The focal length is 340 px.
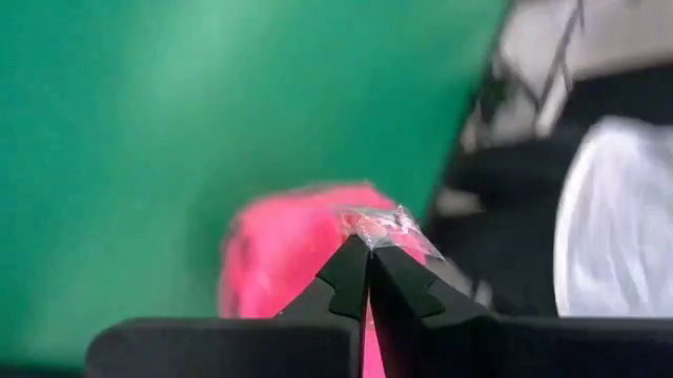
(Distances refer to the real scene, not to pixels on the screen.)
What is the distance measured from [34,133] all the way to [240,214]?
15.2 centimetres

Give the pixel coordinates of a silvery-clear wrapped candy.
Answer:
(385, 224)

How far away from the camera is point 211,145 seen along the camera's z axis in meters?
0.28

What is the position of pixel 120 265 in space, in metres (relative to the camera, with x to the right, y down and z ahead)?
(-0.168, 0.056, 0.260)

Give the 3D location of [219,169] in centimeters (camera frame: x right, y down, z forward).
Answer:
(-10.2, -1.9, 29.0)

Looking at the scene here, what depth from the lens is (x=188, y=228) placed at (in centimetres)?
28.3

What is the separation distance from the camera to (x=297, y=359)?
0.04 metres

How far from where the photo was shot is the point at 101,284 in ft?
0.83

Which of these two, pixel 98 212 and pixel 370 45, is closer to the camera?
pixel 98 212

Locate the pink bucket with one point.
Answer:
(289,257)

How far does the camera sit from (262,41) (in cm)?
29.2

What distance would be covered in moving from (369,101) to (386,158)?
0.07 meters

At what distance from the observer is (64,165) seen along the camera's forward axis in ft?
0.76

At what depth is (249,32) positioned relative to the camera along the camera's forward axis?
285 millimetres

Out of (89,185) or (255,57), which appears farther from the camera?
(255,57)

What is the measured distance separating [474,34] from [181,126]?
375mm

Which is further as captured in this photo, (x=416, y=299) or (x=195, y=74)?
(x=195, y=74)

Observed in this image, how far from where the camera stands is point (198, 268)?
29.2 cm

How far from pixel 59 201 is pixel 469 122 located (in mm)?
443
